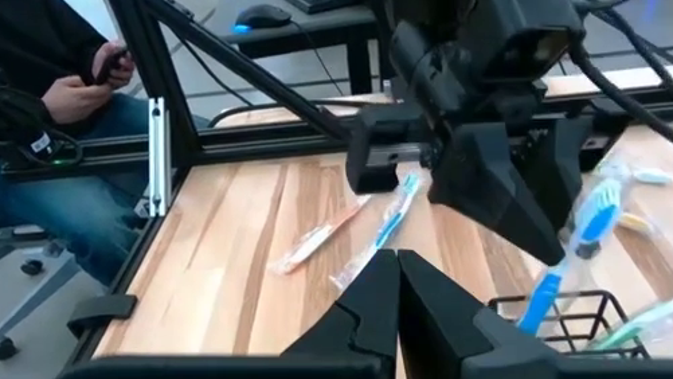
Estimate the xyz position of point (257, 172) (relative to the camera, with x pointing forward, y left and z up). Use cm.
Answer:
(59.6, 10.7, 2.3)

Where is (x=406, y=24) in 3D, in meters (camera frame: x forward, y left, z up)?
(0.301, -0.049, 0.115)

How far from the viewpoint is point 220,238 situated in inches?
19.47

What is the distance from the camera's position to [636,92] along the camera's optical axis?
0.606 m

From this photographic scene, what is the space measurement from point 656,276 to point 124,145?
68.2cm

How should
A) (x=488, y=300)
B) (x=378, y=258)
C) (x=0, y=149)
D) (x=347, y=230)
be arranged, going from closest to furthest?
(x=378, y=258)
(x=488, y=300)
(x=347, y=230)
(x=0, y=149)

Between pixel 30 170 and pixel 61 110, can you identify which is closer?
pixel 30 170

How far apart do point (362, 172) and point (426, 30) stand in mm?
116

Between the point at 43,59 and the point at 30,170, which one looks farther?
the point at 43,59

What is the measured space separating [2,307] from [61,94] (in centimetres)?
102.6

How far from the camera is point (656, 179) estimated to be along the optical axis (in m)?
0.472

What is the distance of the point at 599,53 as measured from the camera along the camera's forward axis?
2.913m

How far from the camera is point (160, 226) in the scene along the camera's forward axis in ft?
1.729

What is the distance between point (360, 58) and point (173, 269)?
27.37 inches

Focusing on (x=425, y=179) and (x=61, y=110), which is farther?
(x=61, y=110)

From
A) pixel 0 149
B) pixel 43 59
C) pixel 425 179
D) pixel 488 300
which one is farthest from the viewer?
pixel 43 59

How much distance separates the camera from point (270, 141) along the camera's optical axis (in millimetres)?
628

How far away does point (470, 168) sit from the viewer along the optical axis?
22.9 cm

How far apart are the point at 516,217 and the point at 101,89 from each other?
39.63 inches

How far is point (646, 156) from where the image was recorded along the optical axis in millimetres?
512

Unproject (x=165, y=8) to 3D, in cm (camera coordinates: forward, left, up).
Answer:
(50.2, 19.4, 20.6)

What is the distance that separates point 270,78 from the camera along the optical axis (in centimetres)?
55.4

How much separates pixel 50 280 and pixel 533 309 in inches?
65.43
